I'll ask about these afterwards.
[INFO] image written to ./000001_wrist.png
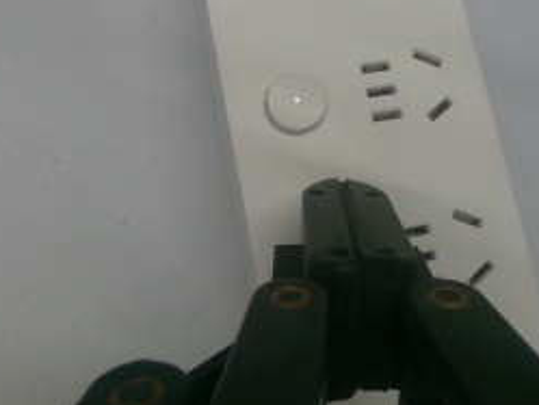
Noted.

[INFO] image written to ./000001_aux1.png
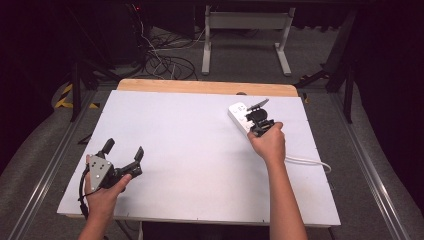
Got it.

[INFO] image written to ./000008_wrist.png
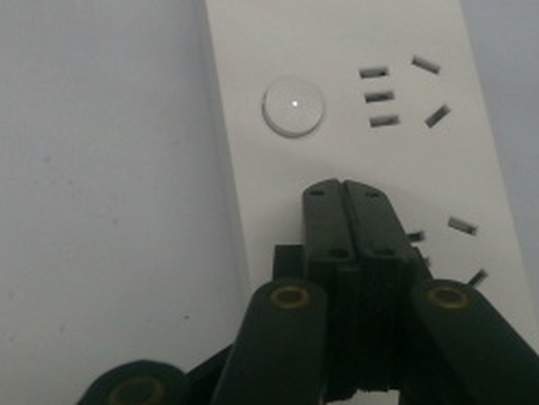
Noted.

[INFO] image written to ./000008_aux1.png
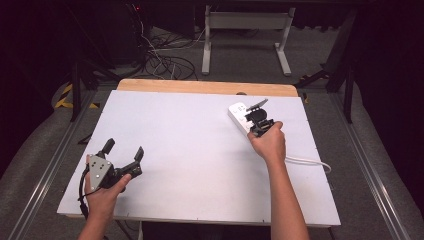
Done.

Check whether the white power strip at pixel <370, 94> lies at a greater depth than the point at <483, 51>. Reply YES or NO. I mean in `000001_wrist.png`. NO
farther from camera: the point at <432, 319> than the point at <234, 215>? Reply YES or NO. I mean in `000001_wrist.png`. NO
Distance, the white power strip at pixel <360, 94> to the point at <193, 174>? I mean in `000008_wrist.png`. 5.5 centimetres
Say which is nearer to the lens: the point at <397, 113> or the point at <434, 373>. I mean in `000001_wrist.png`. The point at <434, 373>
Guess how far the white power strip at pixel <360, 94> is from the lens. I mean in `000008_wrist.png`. 12.2 centimetres
